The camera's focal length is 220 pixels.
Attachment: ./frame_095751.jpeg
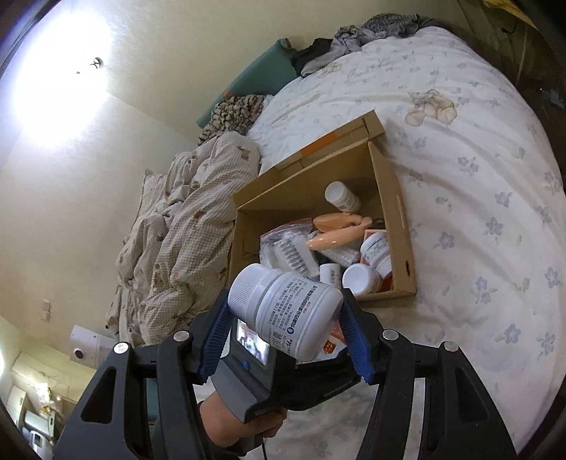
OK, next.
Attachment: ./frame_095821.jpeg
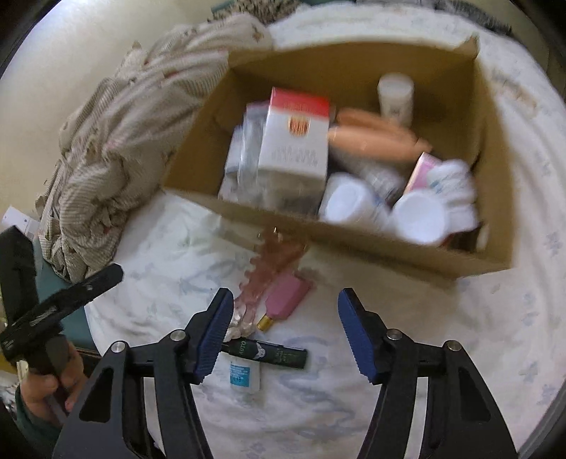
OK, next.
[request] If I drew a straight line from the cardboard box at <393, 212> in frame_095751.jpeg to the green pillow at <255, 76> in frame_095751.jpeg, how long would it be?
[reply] 41.0 inches
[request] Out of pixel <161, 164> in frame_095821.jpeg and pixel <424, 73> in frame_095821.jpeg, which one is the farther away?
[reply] pixel <161, 164> in frame_095821.jpeg
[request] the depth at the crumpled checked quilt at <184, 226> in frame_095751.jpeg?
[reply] 20.5 inches
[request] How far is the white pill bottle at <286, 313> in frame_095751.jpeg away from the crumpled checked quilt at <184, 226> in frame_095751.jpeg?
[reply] 19.8 inches
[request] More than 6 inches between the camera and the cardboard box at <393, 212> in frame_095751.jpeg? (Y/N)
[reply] Y
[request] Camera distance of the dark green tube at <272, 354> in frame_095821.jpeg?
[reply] 6.4 inches
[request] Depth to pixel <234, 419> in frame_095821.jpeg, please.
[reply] 6.4 inches
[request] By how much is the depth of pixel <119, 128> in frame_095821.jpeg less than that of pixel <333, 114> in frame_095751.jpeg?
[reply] 9.5 inches
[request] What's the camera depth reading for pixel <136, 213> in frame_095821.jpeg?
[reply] 14.8 inches
